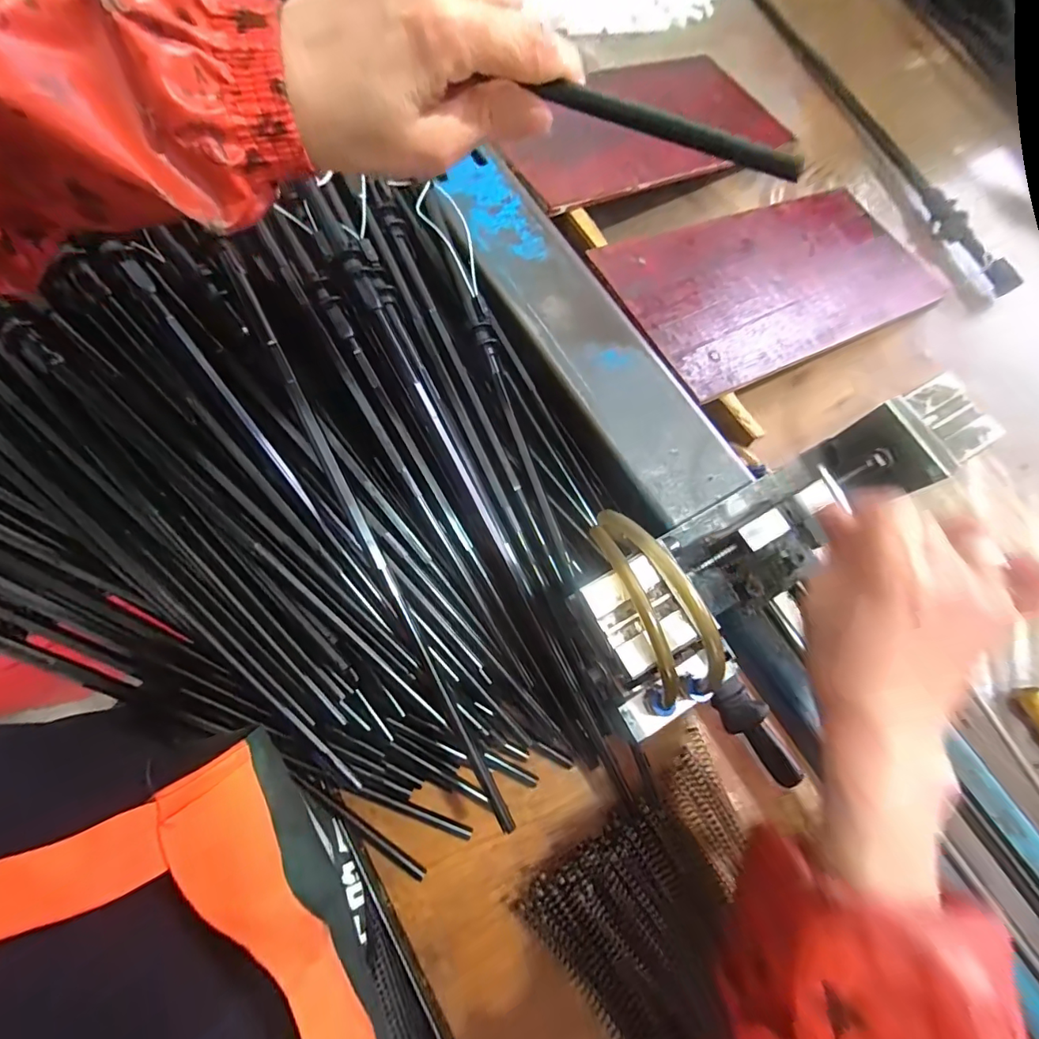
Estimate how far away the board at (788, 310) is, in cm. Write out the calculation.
Opposite edges: (589, 253), (945, 294)
Actual span ≈ 34.5 cm
Span in pixels = √((945 − 589)² + (294 − 253)²) = 358 px
Focal length ≈ 490 px
Distance from the camera = focal length × actual span / span in pixels = 490 × 34.5 / 358 = 47.2 cm
